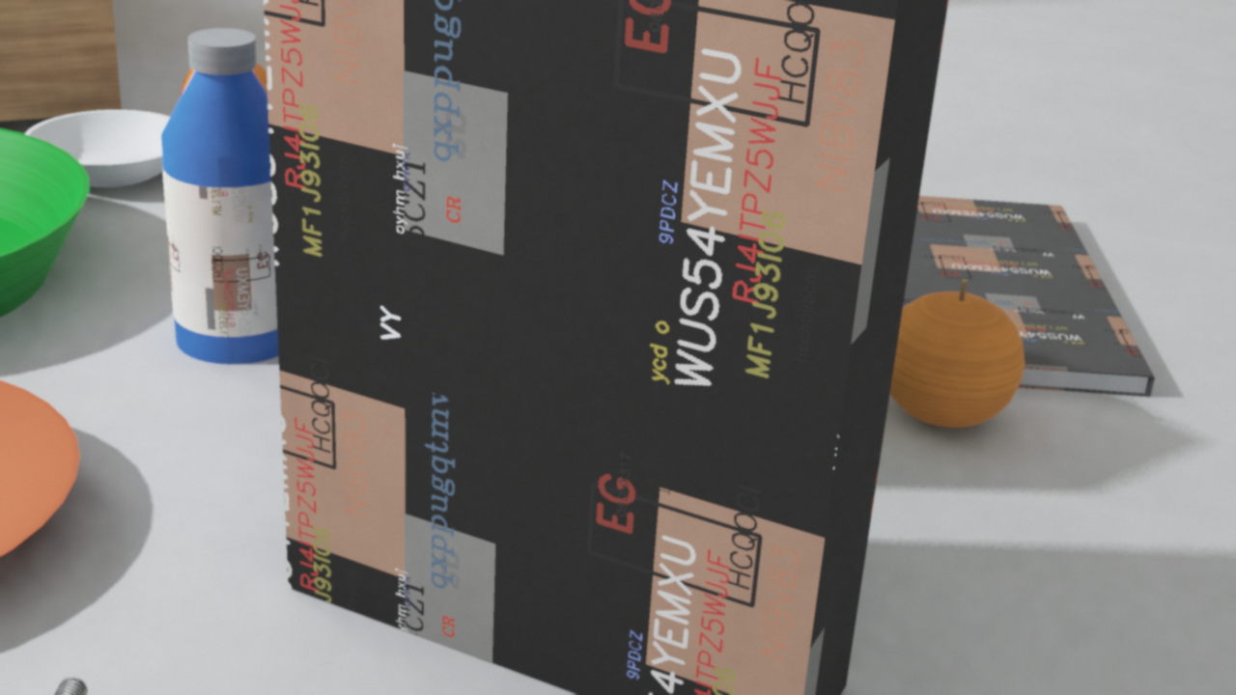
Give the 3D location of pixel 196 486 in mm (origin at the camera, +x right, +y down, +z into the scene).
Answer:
(-178, 58, 685)

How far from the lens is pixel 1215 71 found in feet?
4.39

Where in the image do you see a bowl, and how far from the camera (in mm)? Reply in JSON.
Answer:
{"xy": [109, 144], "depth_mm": 1021}

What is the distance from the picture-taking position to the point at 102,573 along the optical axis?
2.051ft

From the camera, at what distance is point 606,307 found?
19.93 inches

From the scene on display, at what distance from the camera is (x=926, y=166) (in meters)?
1.09

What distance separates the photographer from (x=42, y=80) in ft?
3.41

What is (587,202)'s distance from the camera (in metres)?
0.49

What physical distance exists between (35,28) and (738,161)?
0.70 metres

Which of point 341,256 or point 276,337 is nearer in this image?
point 341,256

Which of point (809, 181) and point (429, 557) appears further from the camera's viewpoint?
point (429, 557)

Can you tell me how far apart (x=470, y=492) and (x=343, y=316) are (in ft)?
0.25

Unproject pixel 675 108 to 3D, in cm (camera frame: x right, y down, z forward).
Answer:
(1.7, -6.9, 46.9)

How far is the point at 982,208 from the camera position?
0.99 m

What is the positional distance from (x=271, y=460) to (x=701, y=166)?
0.31 meters

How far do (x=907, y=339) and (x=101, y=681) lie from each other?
0.38 meters

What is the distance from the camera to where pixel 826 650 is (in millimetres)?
543

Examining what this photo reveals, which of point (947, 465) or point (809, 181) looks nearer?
point (809, 181)
